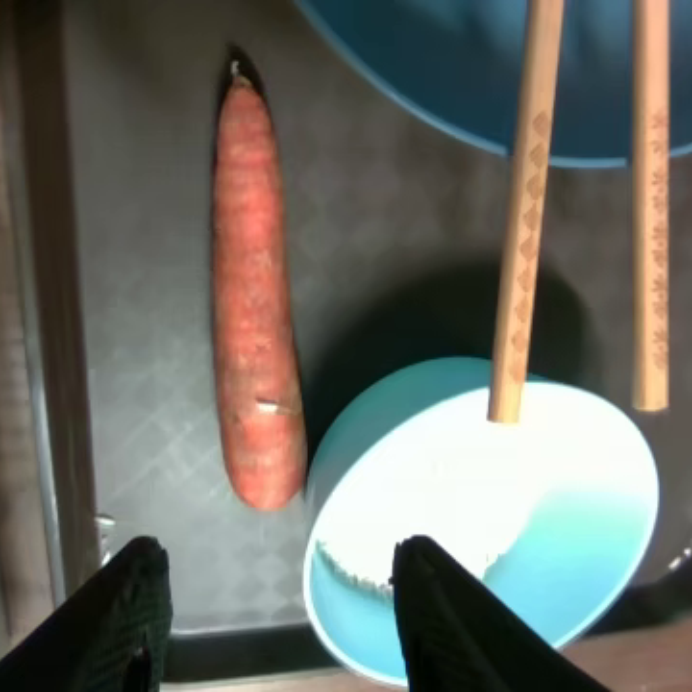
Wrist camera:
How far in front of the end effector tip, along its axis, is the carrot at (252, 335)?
9.4 centimeters
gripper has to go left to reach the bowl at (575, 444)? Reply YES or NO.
NO
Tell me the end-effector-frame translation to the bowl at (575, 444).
right: 10.5 centimeters, down: 5.3 centimeters, forward: 10.9 centimeters
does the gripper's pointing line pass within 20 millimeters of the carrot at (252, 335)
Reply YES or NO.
YES
